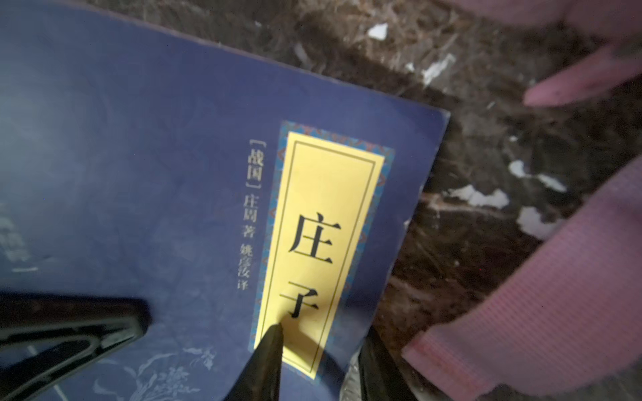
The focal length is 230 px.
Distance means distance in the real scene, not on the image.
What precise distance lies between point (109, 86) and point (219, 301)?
0.256 ft

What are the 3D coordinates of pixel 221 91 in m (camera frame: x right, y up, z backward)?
(-0.029, 0.033, -0.068)

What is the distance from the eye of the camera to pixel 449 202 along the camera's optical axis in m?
0.07

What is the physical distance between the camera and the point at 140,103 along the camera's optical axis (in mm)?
68

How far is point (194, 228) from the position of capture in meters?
0.08

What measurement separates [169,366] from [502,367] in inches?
5.10

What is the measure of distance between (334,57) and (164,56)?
54mm

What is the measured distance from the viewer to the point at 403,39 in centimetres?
7.3

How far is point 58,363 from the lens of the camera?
0.237 feet

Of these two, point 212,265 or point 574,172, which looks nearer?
point 574,172

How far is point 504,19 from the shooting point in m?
0.06

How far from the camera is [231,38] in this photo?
0.10 metres

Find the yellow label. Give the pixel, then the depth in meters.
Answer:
[323, 243], 0.081 meters

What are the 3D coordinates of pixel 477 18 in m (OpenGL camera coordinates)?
(0.046, 0.051, -0.065)

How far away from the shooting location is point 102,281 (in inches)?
3.41

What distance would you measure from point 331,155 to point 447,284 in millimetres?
59
